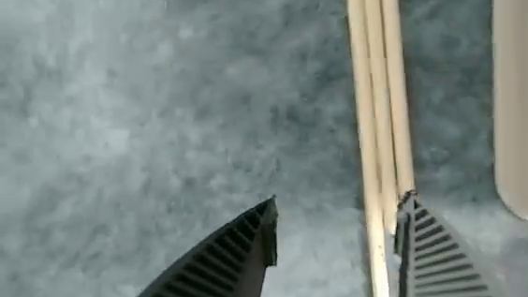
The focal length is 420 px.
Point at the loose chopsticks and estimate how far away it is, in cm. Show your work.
Location: (378, 110)
Edge pixels: (358, 119), (407, 115)
Apparent size = sqrt((407 - 358)^2 + (119 - 115)^2) = 49 px
Real size: about 1.7 cm
Distance from the camera = focal length * real size / apparent size = 420 * 1.7 / 49 = 14.6 cm
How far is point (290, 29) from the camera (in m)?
0.151
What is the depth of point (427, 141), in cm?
15.3
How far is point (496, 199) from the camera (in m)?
0.154
